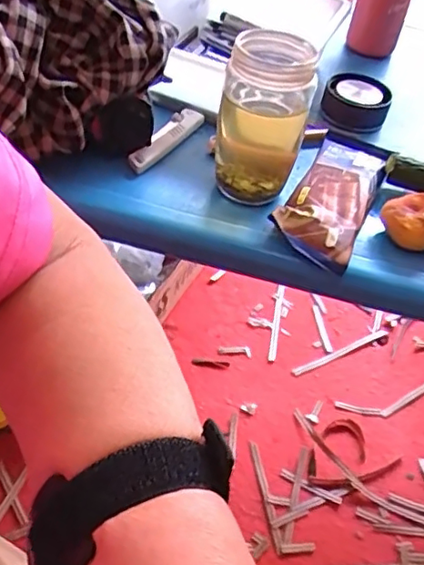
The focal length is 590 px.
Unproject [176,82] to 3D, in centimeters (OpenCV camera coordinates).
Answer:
(-3.5, -19.7, 58.9)

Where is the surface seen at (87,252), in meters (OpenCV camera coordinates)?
(-0.057, -0.013, 0.270)

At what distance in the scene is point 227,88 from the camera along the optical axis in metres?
0.478

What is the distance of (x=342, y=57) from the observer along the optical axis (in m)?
0.743

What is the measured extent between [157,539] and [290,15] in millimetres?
665

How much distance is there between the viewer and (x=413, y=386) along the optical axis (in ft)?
3.373

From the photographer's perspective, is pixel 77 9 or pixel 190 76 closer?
pixel 77 9

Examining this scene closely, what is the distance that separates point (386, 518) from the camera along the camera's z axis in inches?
34.19

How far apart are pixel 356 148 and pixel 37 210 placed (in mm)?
444

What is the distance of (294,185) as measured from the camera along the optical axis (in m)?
0.577

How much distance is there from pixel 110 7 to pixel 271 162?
0.634 ft

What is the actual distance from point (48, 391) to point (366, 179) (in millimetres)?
428

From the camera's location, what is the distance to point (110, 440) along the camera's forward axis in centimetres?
21.2

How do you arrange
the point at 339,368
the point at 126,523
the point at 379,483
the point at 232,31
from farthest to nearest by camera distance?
the point at 339,368 > the point at 379,483 > the point at 232,31 > the point at 126,523

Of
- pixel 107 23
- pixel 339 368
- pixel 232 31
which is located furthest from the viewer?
pixel 339 368

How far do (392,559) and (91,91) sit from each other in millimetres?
738

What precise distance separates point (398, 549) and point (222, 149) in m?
0.631

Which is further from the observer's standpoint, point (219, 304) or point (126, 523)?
point (219, 304)

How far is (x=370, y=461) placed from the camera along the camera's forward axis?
0.921 meters

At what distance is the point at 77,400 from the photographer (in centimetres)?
22.0

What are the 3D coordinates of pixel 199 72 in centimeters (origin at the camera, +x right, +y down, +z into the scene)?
(-1.2, -20.0, 56.9)

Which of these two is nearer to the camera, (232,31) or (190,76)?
(190,76)

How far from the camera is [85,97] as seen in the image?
483 mm
